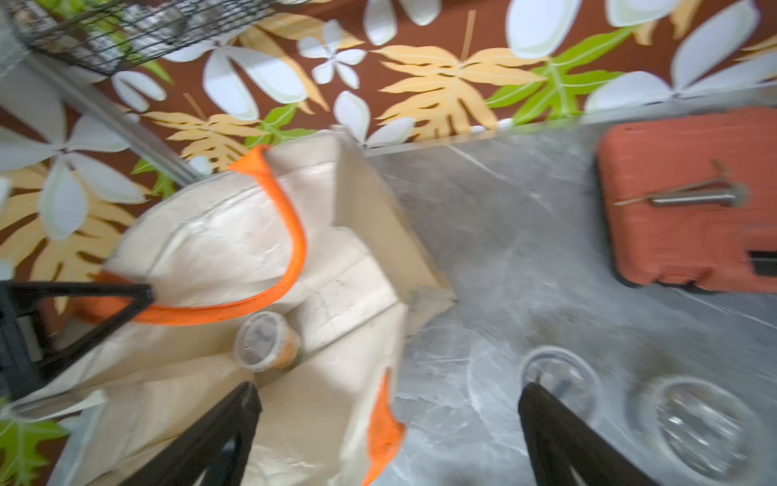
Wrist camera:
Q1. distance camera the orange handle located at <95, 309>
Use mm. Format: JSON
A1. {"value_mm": 208}

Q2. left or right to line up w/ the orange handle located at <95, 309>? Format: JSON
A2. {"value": "left"}

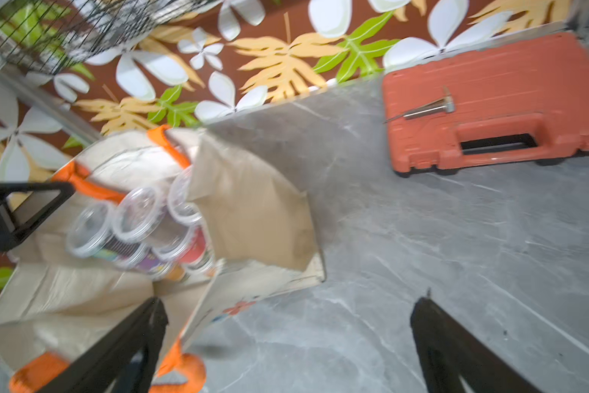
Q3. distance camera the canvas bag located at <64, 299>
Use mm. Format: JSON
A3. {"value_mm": 308}

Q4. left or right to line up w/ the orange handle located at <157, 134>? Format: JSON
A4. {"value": "left"}

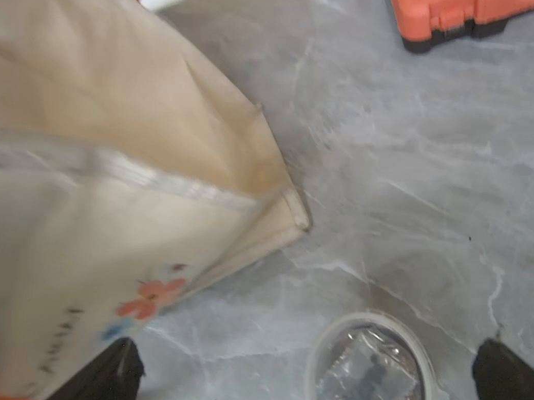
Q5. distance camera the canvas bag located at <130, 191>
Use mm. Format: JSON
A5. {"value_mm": 147}

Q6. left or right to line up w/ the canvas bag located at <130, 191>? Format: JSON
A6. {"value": "left"}

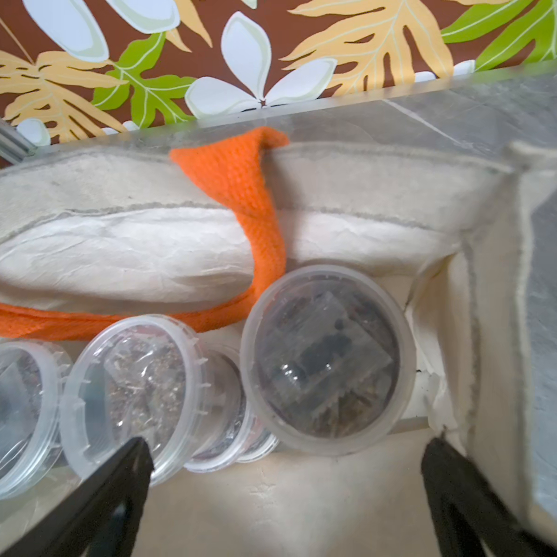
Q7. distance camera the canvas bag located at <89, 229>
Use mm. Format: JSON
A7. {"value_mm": 152}

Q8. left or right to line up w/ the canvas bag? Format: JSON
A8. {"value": "left"}

